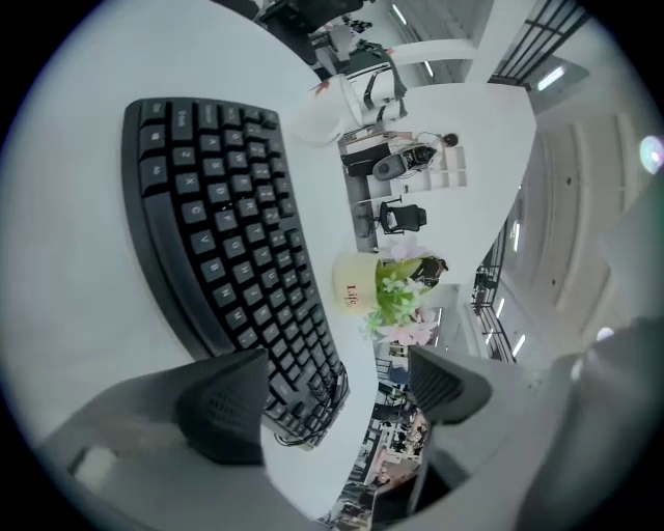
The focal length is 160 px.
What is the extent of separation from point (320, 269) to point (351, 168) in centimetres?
230.1

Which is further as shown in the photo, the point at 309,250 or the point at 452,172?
the point at 452,172

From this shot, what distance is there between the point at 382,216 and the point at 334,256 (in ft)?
7.693

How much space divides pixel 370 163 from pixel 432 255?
201.1cm

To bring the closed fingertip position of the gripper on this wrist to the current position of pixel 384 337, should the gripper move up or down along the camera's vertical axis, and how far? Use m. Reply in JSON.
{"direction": "down", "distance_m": 0.047}

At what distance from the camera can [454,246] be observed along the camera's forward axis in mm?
2475

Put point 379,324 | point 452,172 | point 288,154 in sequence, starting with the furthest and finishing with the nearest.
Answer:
point 452,172, point 379,324, point 288,154

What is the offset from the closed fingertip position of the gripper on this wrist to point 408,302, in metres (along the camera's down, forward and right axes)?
(-0.009, 0.088, 0.089)

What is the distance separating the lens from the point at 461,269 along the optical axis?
2596 mm

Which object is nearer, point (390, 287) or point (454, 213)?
point (390, 287)

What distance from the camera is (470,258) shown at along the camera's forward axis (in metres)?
2.434

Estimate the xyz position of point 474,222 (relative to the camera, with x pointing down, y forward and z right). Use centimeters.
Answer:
(-81.7, 213.0, 239.7)

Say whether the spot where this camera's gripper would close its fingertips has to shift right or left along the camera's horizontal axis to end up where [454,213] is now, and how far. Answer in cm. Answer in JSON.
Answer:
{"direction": "right", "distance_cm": 202.3}

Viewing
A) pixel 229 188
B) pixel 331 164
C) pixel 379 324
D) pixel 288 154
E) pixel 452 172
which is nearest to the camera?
pixel 229 188

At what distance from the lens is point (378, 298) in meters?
0.277

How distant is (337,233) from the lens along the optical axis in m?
0.303

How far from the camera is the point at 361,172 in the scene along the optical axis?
200.2 cm

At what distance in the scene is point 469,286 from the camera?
3536 millimetres

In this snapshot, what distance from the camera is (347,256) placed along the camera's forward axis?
0.296 meters

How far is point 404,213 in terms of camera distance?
8.180ft

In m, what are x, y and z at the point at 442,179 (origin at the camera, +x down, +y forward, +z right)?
(-1.461, 2.057, 1.728)

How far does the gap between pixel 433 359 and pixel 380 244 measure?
3.130 m

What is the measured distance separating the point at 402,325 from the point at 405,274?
0.246ft

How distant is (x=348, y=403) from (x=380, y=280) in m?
0.347

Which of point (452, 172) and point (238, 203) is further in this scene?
point (452, 172)

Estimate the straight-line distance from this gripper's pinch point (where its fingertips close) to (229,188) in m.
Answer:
0.158

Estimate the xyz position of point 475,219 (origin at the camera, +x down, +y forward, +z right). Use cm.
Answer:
(-86.7, 210.2, 240.2)
